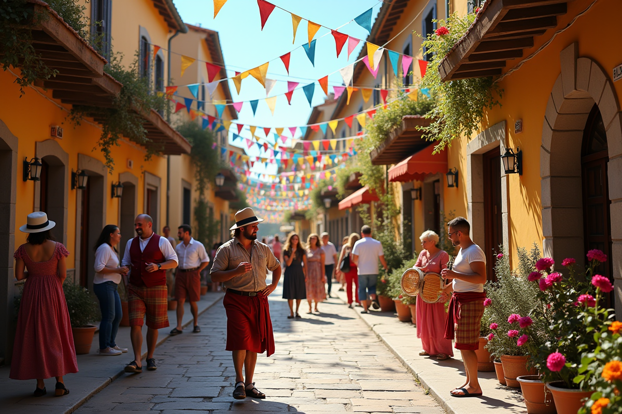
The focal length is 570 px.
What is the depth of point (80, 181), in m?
9.648
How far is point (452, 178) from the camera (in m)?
10.344
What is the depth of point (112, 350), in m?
7.691
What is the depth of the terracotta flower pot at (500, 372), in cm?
591.4
